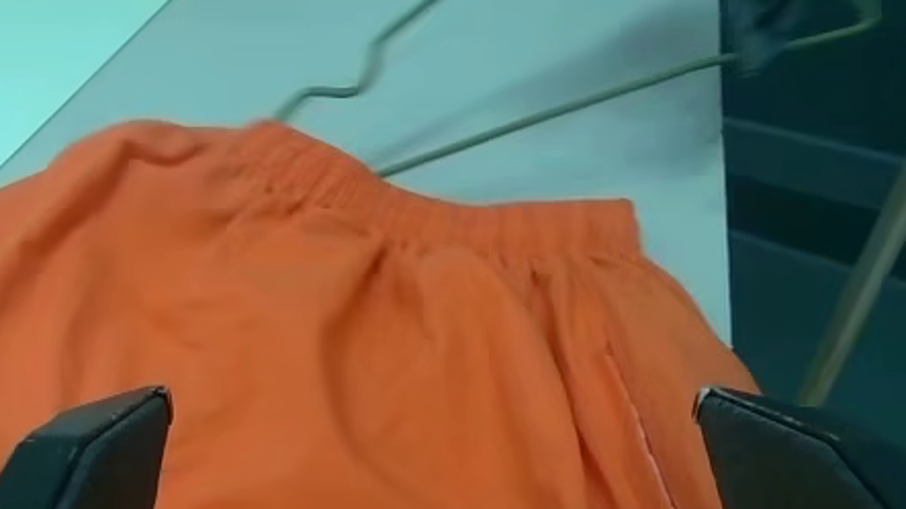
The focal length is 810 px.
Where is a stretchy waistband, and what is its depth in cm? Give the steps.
Position in the image: (287, 166)
Edges: (227, 156), (638, 249)
Apparent span = √((638 - 227)² + (249 - 156)²) = 421 px
Physical span ≈ 19.5 cm
Depth = focal length × physical span / apparent span = 810 × 19.5 / 421 = 37.5 cm
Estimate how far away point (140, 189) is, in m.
0.384
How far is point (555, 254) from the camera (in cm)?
33.4
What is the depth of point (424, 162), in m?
0.423
